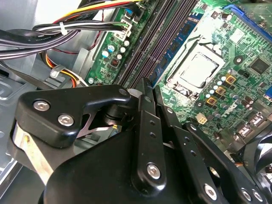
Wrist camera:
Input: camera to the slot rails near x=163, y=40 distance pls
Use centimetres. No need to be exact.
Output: The slot rails near x=163, y=40 sits about 19 centimetres away.
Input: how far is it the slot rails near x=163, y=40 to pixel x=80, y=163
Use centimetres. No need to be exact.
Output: Around 17 centimetres.
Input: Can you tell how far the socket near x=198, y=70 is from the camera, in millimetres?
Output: 210 millimetres from the camera.
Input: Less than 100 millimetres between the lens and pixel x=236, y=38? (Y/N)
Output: N.
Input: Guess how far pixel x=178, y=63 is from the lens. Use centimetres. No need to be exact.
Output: It's 21 centimetres away.
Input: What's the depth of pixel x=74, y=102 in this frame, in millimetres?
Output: The camera is 85 millimetres from pixel x=74, y=102.
